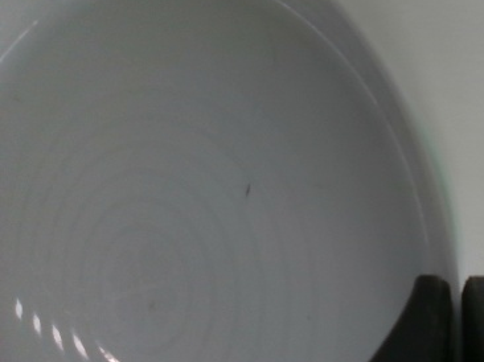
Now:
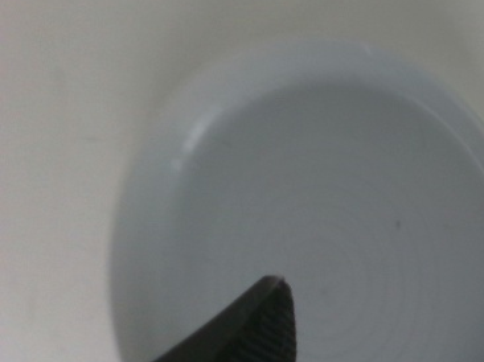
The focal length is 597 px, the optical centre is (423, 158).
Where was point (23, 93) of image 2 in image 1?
out of view
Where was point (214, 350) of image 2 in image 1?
on the gripper
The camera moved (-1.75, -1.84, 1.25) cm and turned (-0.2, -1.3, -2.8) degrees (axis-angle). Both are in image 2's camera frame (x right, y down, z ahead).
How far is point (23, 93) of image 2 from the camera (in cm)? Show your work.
Same point in image 1: out of view, so can't triangulate
Depth ≈ 31.6 cm
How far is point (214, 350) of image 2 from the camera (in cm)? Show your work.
Same point in image 1: it moves with the camera, so can't triangulate
Depth ≈ 8.5 cm
